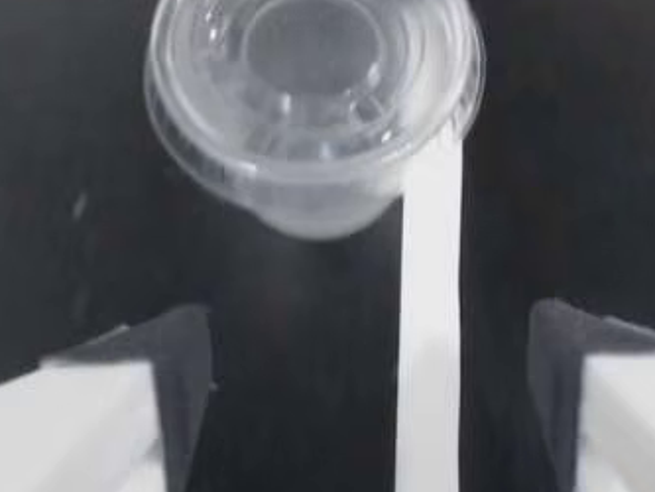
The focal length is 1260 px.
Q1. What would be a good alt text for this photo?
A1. A lidded see-through plastic cup and a white strip on a dark surface, seen between two gripper fingers.

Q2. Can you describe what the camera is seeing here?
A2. A clear plastic cup with a clear lid sits on a dark surface. A white strip runs from beside the cup down to the bottom of the photo. Two gripper fingers, dark with white parts, show at the lower left and lower right.

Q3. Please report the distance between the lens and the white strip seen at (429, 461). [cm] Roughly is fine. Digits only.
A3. 17

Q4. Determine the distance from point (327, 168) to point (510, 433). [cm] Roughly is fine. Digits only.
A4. 5

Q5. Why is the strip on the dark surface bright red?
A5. It isn't red; the strip is white.

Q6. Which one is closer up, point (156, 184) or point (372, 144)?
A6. point (372, 144)

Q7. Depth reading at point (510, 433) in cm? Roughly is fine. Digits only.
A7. 17

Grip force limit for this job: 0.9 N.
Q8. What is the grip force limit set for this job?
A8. 0.9 N

